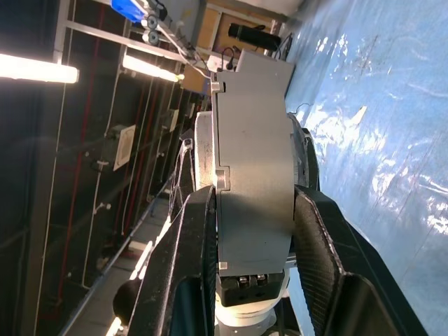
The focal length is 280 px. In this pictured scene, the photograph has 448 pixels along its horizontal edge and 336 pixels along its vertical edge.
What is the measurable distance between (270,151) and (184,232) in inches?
1.66

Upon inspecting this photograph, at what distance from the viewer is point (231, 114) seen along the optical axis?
98 mm

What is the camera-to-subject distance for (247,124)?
0.318ft

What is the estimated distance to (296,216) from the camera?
84 millimetres

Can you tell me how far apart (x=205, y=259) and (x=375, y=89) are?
0.347m

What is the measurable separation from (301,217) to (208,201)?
0.027 metres

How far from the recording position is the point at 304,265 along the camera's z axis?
0.078 m

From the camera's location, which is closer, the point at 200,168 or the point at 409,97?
the point at 200,168

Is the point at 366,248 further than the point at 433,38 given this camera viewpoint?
No

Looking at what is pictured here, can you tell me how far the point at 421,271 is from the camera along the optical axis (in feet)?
0.655

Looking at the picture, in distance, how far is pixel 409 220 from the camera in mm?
224

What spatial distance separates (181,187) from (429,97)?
0.790ft

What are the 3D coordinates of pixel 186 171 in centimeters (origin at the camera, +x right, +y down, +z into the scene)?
(-1.6, 0.0, 12.7)

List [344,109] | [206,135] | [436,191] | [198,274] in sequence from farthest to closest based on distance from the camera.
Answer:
[344,109] > [436,191] > [206,135] > [198,274]

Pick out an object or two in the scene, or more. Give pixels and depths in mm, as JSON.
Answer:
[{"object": "housing", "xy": [252, 140], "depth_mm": 95}]

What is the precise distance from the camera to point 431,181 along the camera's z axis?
8.37 inches

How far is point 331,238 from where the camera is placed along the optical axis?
0.067 m

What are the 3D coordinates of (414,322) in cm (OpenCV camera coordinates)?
(3.8, 3.0, 5.5)
